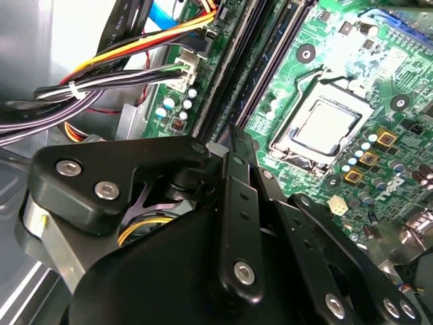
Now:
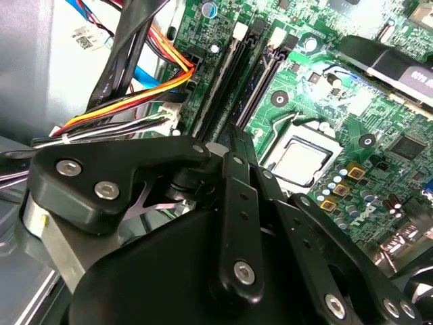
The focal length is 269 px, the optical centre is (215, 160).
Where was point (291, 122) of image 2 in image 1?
[318, 81]
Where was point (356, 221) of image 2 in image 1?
[382, 195]
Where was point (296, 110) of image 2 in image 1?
[324, 67]
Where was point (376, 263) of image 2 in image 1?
[401, 243]
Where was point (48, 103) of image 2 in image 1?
[52, 66]
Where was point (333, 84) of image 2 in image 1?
[367, 35]
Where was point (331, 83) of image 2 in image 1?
[364, 33]
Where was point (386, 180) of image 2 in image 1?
[418, 148]
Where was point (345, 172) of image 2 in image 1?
[374, 138]
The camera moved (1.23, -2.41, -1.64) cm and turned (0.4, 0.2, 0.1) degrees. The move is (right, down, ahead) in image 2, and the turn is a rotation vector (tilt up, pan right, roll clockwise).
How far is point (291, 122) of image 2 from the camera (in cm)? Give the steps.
In image 1: (318, 81)
Lens distortion: small
With the camera's turn undone = (318, 81) rotated by (-0.4, -0.2, -0.1) degrees = (317, 83)
Parallax in y = 83 - 122 = -39 px
Pixels from centre = 83 - 160 = -77 px
Depth = (focal length · move down - pixels from centre · move ahead) / parallax = (269 · (-2.41) - (-77) · (-1.64)) / (-39) = (-648.29 - 126.28) / (-39) = -774.57 / (-39) = 19.9 cm
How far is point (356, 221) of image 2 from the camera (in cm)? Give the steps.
In image 1: (382, 195)
Lens distortion: small
With the camera's turn undone = (382, 195) rotated by (-0.4, -0.2, -0.1) degrees = (381, 197)
Parallax in x = 381 - 356 = 25 px
Pixels from centre = 381 - 215 = 166 px
Depth = (focal length · move right - pixels from centre · move ahead) / parallax = (269 · 1.23 - 166 · (-1.64)) / 25 = (330.87 - (-272.24)) / 25 = 603.11 / 25 = 24.1 cm
